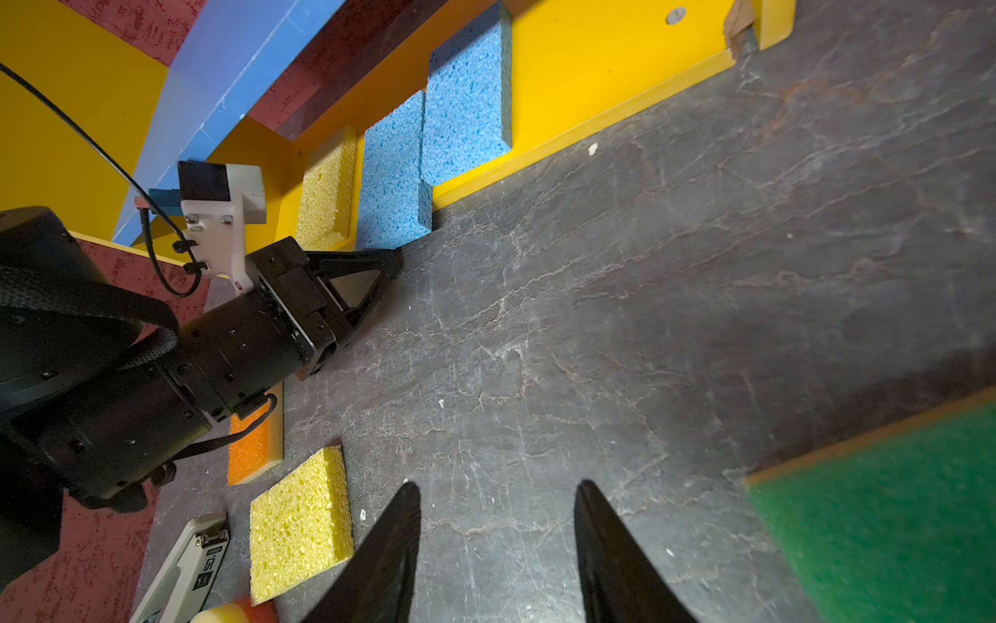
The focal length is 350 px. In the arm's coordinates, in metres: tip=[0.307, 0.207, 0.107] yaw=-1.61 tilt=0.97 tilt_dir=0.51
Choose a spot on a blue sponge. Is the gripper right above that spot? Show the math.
Blue sponge: at (468, 92)
Where the gripper would land: (612, 473)
Offset right in the image ≈ -0.071 m
Offset up in the image ≈ 0.237 m
Image right, in the arm's axes = (cos(yaw), sin(yaw)) = (cos(-1.61), sin(-1.61)) = (-0.039, -0.999)
Image up, in the arm's axes = (-sin(yaw), cos(yaw)) = (0.999, -0.039)
Move = offset right * image right + offset up * image up = -0.071 * (-0.039, -0.999) + 0.237 * (0.999, -0.039) = (0.240, 0.062) m
Goal = tip + move = (0.307, 0.207) + (0.240, 0.062) = (0.547, 0.269) m
Distance to move = sqrt(0.240^2 + 0.062^2) = 0.248 m
Lined up (within 0.02 m)? 0.248 >= 0.02, so no
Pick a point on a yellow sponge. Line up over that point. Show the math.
Yellow sponge: at (299, 515)
Where the gripper would land: (612, 473)
Offset right in the image ≈ -0.243 m
Offset up in the image ≈ -0.046 m
Image right, in the arm's axes = (cos(yaw), sin(yaw)) = (cos(-1.61), sin(-1.61)) = (-0.039, -0.999)
Image up, in the arm's axes = (-sin(yaw), cos(yaw)) = (0.999, -0.039)
Move = offset right * image right + offset up * image up = -0.243 * (-0.039, -0.999) + (-0.046) * (0.999, -0.039) = (-0.036, 0.245) m
Goal = tip + move = (0.307, 0.207) + (-0.036, 0.245) = (0.271, 0.452) m
Distance to move = sqrt((-0.036)^2 + 0.245^2) = 0.248 m
Lined up before the move (within 0.02 m)? 0.248 >= 0.02, so no
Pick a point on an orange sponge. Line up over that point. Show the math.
Orange sponge: at (253, 452)
Where the gripper would land: (612, 473)
Offset right in the image ≈ -0.330 m
Offset up in the image ≈ -0.006 m (measured in the arm's xy plane; from this camera angle, the point appears above the landing spot)
Image right, in the arm's axes = (cos(yaw), sin(yaw)) = (cos(-1.61), sin(-1.61)) = (-0.039, -0.999)
Image up, in the arm's axes = (-sin(yaw), cos(yaw)) = (0.999, -0.039)
Move = offset right * image right + offset up * image up = -0.330 * (-0.039, -0.999) + (-0.006) * (0.999, -0.039) = (0.007, 0.330) m
Goal = tip + move = (0.307, 0.207) + (0.007, 0.330) = (0.314, 0.537) m
Distance to move = sqrt(0.007^2 + 0.330^2) = 0.330 m
Lined up before the move (within 0.02 m)? 0.330 >= 0.02, so no
